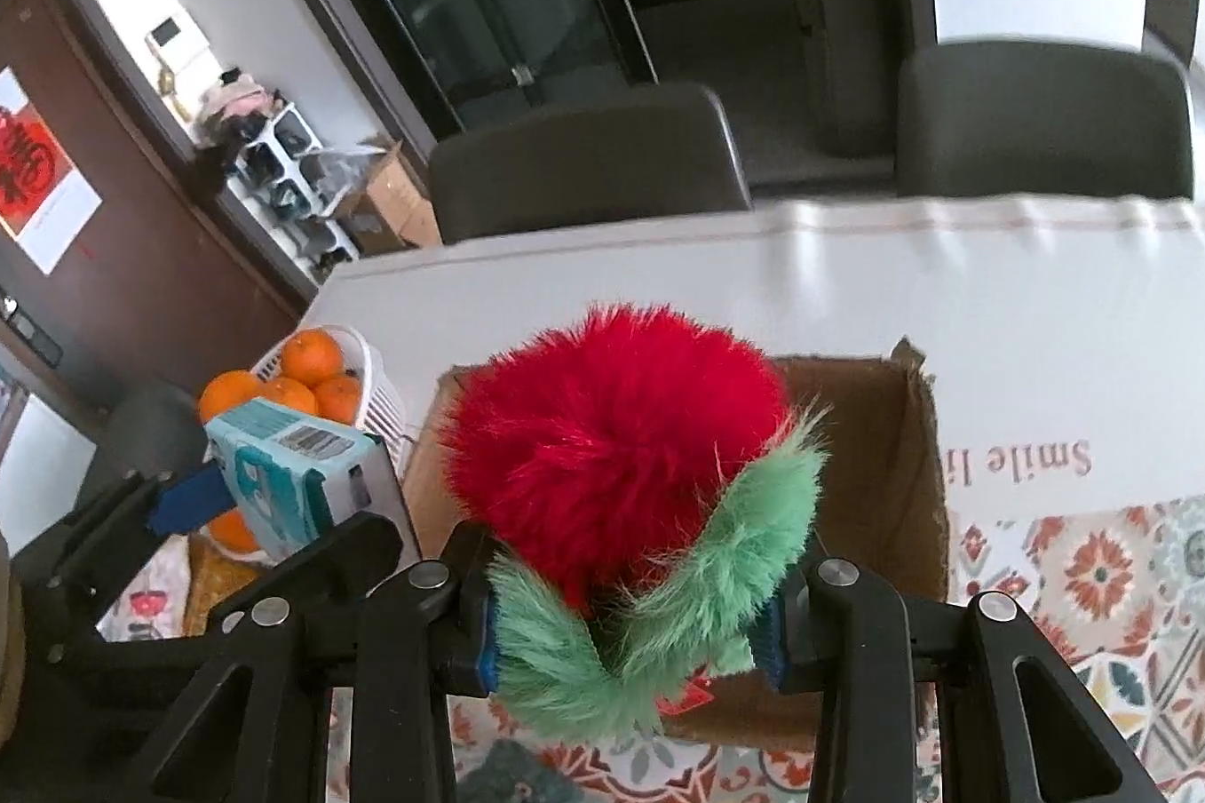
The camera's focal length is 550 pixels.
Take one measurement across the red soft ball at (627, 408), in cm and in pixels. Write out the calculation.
Real span ~ 5.0 cm
Opposite edges: (505, 542), (702, 327)
Span in the image = sqrt((702 - 505)**2 + (542 - 327)**2) = 292 px
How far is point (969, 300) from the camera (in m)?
0.364
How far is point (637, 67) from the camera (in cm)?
134.4
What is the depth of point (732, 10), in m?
2.530
